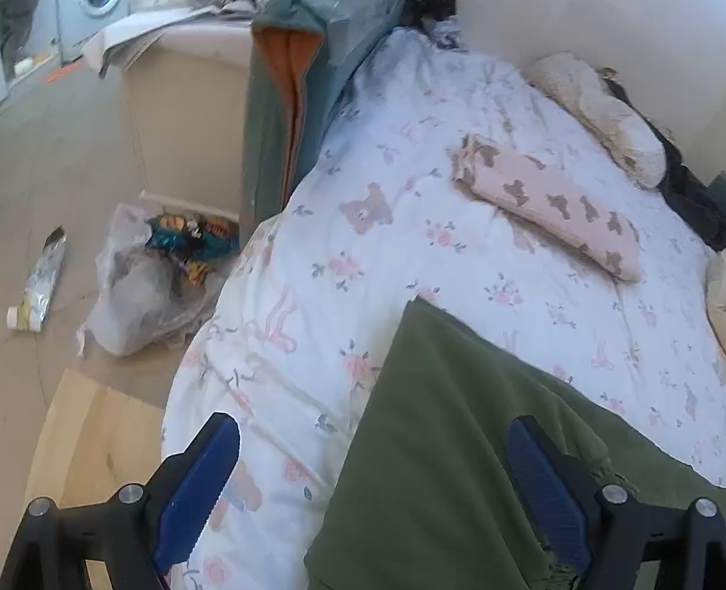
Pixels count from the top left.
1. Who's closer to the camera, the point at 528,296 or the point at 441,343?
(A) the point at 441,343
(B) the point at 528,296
A
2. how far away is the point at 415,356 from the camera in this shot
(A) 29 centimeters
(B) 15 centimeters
A
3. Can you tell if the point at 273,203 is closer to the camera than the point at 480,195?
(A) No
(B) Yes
B
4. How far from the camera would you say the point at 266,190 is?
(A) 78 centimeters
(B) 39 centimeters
B
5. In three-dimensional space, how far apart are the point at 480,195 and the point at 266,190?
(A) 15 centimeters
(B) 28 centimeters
B
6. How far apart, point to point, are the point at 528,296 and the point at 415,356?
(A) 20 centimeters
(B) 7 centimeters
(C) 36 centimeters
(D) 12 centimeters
A
